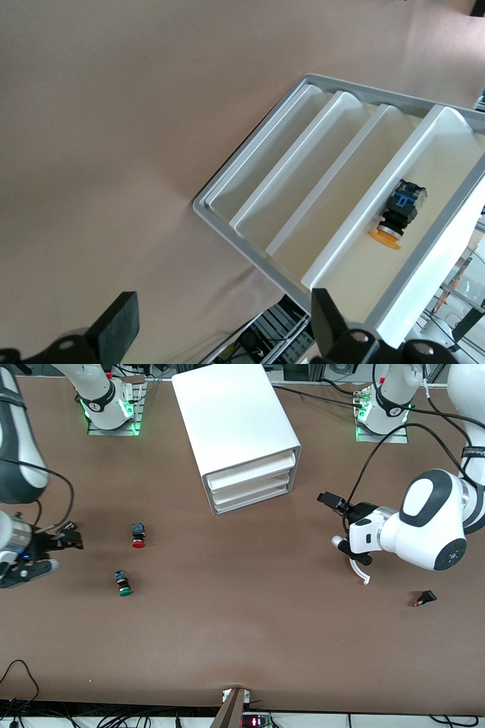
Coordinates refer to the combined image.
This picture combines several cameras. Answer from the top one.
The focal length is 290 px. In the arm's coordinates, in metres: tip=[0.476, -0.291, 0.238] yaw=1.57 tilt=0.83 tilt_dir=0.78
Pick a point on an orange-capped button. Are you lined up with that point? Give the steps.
Orange-capped button: pixel (398, 216)
Spot straight below the gripper: (97, 140)
Error right in the picture ~ 0.224 m
Error up in the picture ~ -0.071 m
Picture right, in the arm's axes = (cos(yaw), sin(yaw)) = (cos(1.57), sin(1.57)) = (0.001, 1.000)
Picture up, in the arm's axes = (-sin(yaw), cos(yaw)) = (-1.000, 0.001)
Move = error right * picture right + error up * picture up = 0.224 * (0.001, 1.000) + (-0.071) * (-1.000, 0.001) = (0.071, 0.224) m
New position = tip + move = (0.476, -0.291) + (0.071, 0.224) = (0.547, -0.067) m
Length of the move = sqrt(0.071**2 + 0.224**2) = 0.235 m
Lined up (within 0.02 m)? 0.235 >= 0.02, so no
